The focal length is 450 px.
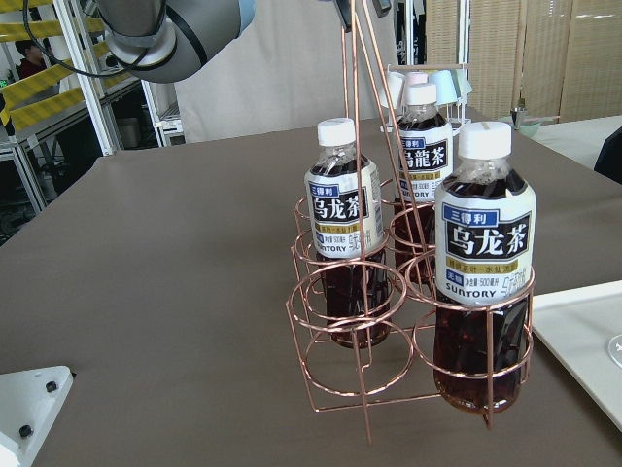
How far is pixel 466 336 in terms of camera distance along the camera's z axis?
0.985 ft

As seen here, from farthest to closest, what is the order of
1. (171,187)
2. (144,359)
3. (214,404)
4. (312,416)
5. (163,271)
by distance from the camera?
(171,187) → (163,271) → (144,359) → (214,404) → (312,416)

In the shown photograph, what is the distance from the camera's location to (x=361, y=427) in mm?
424

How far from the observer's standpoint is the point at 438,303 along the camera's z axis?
0.301m

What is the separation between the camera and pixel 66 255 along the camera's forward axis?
834mm

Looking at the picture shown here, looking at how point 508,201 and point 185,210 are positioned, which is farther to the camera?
point 185,210

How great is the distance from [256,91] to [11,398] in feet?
5.645

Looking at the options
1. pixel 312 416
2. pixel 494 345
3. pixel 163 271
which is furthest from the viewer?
pixel 163 271

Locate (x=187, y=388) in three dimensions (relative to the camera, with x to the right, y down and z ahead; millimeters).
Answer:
(-137, 172, 494)

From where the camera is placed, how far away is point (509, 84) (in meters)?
1.867

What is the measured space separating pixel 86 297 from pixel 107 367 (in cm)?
19.1

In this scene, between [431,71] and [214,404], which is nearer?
[214,404]

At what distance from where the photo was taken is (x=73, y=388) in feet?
1.689

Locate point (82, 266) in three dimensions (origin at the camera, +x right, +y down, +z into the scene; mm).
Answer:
(-403, 60, 786)

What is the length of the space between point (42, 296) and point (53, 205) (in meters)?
0.460

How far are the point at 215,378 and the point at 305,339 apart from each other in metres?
0.114

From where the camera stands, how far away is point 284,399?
0.465m

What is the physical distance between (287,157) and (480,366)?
3.211 ft

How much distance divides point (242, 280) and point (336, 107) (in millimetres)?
1521

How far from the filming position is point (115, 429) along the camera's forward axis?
45.4cm

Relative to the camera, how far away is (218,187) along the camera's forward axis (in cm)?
106.9

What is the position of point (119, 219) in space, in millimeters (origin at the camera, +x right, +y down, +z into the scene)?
(-413, -27, 960)

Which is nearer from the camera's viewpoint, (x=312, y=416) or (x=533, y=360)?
(x=312, y=416)
